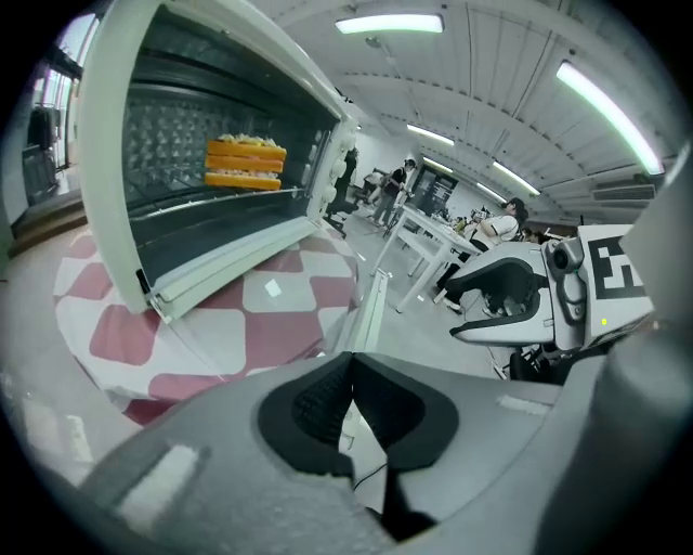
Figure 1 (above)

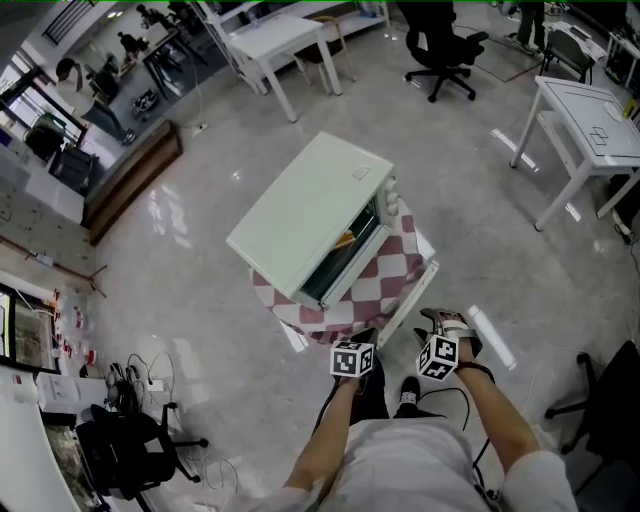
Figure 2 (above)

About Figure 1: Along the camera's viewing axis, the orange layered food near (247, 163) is 7.0 in out.
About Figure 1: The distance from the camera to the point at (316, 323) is 7.8 in.
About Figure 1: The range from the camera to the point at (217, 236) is 6.7 in.
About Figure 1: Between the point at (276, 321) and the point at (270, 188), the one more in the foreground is the point at (276, 321).
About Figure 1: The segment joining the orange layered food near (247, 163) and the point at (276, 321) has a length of 8.4 in.
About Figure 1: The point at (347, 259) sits 13.5 in from the camera.
